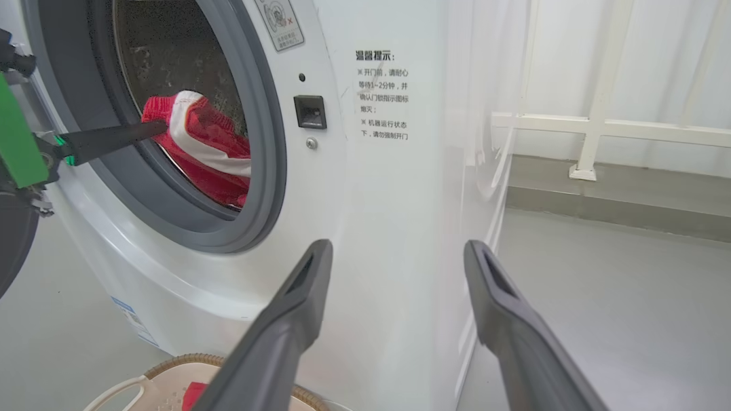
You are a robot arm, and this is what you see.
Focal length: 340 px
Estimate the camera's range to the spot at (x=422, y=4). 14 centimeters
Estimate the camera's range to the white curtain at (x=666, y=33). 73 centimeters
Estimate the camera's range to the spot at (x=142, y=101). 44 centimeters
